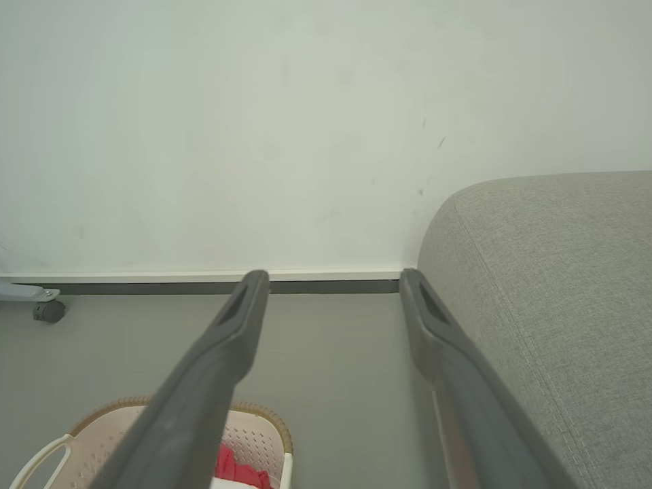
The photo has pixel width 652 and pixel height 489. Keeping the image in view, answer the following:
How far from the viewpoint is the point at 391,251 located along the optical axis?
2.336 feet

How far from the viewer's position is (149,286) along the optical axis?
83.7 centimetres

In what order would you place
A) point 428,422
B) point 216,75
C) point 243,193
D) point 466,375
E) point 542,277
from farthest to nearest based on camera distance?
1. point 243,193
2. point 216,75
3. point 428,422
4. point 542,277
5. point 466,375

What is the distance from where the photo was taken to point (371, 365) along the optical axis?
0.612 meters

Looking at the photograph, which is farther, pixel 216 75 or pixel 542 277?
pixel 216 75

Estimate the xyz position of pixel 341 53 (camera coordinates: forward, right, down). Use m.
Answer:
(0.538, 0.026, -0.302)

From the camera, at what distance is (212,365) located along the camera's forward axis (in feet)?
0.254

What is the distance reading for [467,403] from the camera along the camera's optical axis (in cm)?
6.2

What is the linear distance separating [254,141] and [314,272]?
30.1 centimetres

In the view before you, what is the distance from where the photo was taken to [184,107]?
61.3cm

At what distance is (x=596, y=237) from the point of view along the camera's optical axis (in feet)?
0.981

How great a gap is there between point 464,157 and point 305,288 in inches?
17.52

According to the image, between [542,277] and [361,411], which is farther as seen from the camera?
[361,411]

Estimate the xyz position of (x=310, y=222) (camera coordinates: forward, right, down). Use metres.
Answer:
(0.699, -0.030, -0.047)

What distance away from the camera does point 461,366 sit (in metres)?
0.070

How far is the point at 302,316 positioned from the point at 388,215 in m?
0.296

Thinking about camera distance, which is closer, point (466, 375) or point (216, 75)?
point (466, 375)

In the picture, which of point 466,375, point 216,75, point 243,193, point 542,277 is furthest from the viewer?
point 243,193

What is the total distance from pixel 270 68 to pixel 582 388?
590 mm

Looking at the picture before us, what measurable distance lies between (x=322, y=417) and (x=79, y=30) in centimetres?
76.2

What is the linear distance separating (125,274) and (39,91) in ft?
1.328

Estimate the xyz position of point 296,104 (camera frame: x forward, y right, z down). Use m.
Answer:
(0.586, -0.048, -0.239)

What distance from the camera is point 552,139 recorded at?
0.557m
